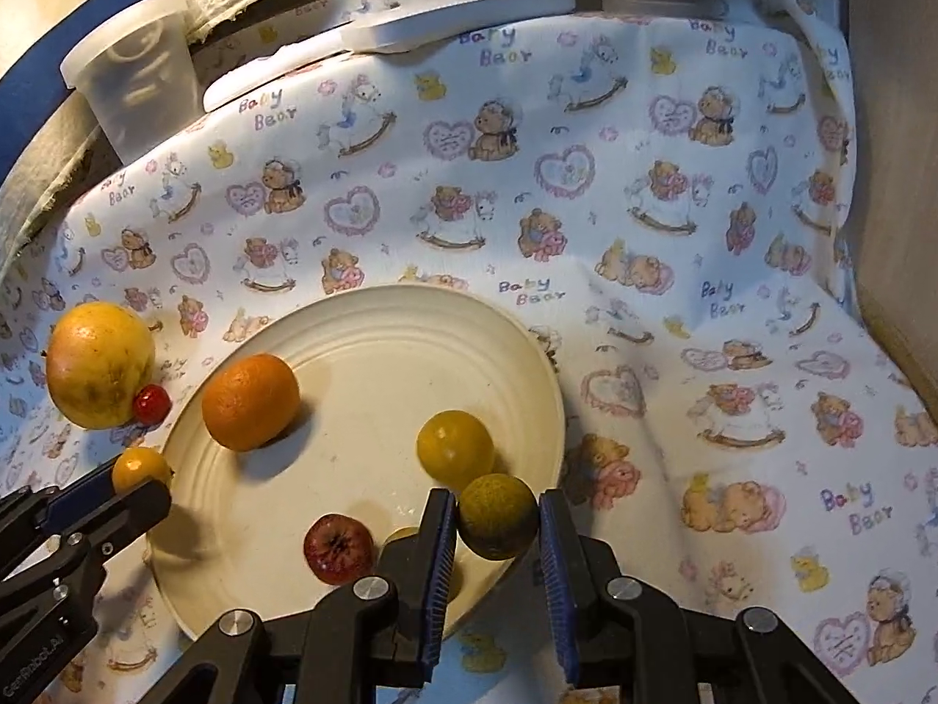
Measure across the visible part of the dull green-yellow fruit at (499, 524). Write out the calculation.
True size: about 2.3 cm
Edge pixels: (499, 473), (499, 560)
Size in pixels = 560 - 473 = 87 px
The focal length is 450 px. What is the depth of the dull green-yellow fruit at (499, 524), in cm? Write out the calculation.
Depth = focal length * true size / size in pixels = 450 * 2.3 / 87 = 11.9 cm
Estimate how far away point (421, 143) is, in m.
0.228
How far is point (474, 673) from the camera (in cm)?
12.9
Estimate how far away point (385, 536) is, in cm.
16.4
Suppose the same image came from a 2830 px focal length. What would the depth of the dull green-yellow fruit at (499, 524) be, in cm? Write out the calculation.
Depth = focal length * true size / size in pixels = 2830 * 2.3 / 87 = 74.8 cm
